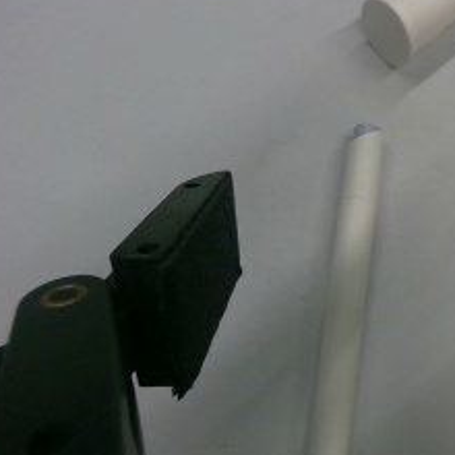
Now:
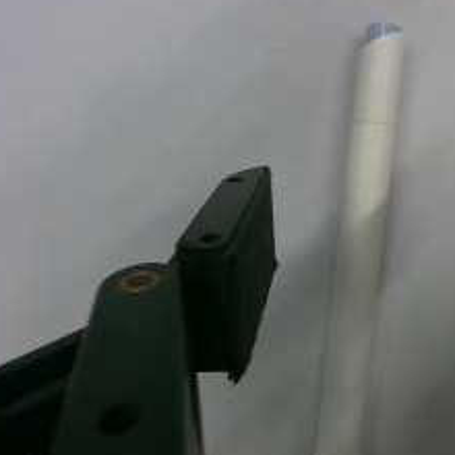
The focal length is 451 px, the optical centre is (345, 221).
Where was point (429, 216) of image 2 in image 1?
[404, 277]
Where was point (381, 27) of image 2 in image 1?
[365, 127]
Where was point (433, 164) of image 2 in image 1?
[407, 234]
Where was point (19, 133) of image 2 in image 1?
[58, 197]
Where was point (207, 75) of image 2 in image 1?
[224, 157]
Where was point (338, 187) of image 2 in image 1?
[328, 251]
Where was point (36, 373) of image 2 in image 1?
on the gripper
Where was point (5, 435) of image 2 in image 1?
on the gripper
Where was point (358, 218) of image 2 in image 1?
[346, 274]
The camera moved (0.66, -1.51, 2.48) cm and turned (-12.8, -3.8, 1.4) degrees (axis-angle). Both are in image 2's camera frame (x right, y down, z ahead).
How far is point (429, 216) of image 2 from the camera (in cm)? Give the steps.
Match in image 1: (404, 277)
Lens distortion: small
With the camera's turn undone = (404, 277) rotated by (12.8, 3.8, -1.4) degrees = (435, 174)
Disparity in y = 174 - 216 = -42 px
Pixels from centre = 174 - 221 = -47 px
Depth = (focal length * move down - pixels from centre * move ahead) / disparity = (451 * (-1.51) - (-47) * 2.48) / (-42) = (-681.01 - (-116.56)) / (-42) = -564.45 / (-42) = 13.4 cm
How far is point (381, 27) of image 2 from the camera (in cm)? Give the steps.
Match in image 1: (365, 127)
Lens distortion: small
With the camera's turn undone = (365, 127) rotated by (12.8, 3.8, -1.4) degrees = (394, 13)
Disparity in y = 13 - 27 = -14 px
Pixels from centre = 13 - 221 = -208 px
Depth = (focal length * move down - pixels from centre * move ahead) / disparity = (451 * (-1.51) - (-208) * 2.48) / (-14) = (-681.01 - (-515.84)) / (-14) = -165.17 / (-14) = 11.8 cm
